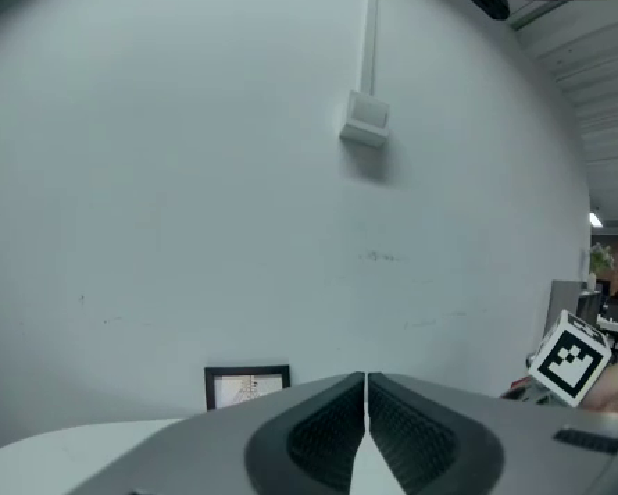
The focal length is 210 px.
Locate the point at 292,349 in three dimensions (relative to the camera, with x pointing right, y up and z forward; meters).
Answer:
(-0.036, -0.186, 0.364)

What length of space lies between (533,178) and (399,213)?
2.350ft

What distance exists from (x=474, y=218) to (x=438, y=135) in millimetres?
238

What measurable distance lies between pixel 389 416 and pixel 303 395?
3.9 centimetres

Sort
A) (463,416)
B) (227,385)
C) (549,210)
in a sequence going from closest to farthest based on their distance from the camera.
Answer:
(463,416) < (227,385) < (549,210)

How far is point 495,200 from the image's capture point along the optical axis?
46.5 cm

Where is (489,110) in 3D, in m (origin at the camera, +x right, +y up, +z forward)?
(0.560, 0.485, 0.478)

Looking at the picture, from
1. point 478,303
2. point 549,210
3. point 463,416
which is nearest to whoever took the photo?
point 463,416

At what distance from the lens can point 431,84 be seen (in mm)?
434

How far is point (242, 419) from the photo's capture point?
0.199 ft

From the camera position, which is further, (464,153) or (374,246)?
(464,153)

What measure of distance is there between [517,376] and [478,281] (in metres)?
0.567

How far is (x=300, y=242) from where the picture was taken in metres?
0.373

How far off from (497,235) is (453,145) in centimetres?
29.8

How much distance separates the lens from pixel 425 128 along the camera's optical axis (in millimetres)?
425

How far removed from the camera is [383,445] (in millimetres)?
70

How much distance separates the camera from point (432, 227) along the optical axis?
0.420m

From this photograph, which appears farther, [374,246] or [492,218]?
[492,218]

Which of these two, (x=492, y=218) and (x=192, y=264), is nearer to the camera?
(x=192, y=264)

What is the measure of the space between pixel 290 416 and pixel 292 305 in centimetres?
31.1

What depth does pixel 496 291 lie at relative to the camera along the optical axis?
1.507ft

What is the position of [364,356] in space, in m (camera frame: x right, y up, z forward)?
(0.107, -0.224, 0.384)

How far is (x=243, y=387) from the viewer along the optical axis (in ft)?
1.080
